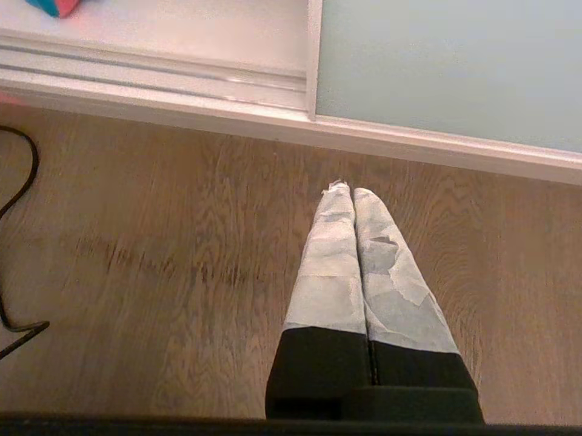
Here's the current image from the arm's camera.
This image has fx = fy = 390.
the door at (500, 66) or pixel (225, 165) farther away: Pixel (225, 165)
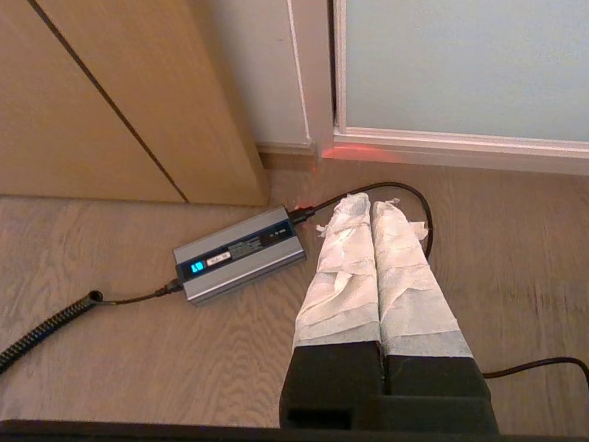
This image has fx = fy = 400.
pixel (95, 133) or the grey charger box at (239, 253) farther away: The grey charger box at (239, 253)
